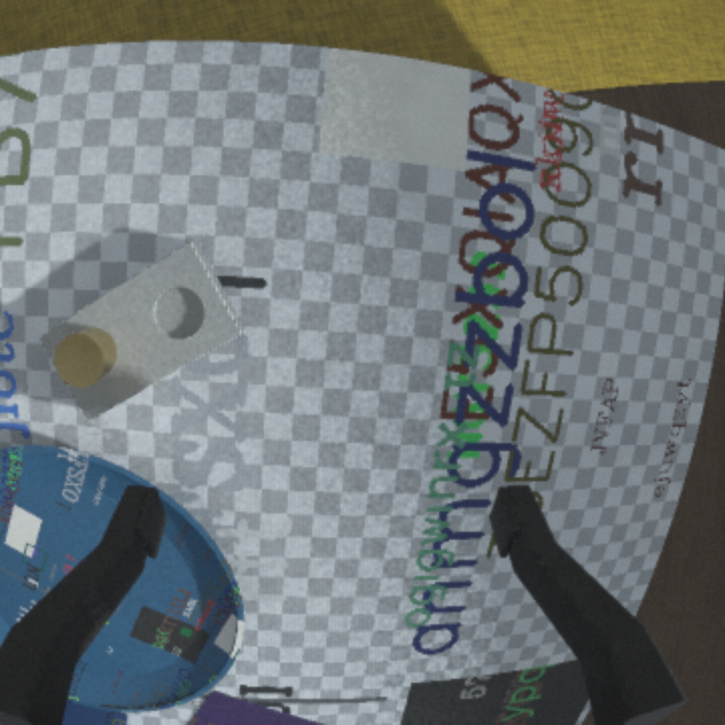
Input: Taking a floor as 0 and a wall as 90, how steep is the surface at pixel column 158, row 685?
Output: ~21°
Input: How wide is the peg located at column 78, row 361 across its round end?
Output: ~1.7 centimetres
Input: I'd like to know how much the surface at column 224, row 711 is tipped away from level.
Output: ~0°
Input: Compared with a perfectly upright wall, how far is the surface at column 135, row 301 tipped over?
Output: ~90°
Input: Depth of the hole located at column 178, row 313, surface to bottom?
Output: ~0.3 centimetres
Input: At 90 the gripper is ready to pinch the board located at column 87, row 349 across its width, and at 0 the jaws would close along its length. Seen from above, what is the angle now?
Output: ~28°
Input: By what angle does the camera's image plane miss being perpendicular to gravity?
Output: ~15°
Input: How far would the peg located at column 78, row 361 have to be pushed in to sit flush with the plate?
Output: ~1.4 centimetres
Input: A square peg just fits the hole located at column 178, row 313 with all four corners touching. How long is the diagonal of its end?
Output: ~1.7 centimetres
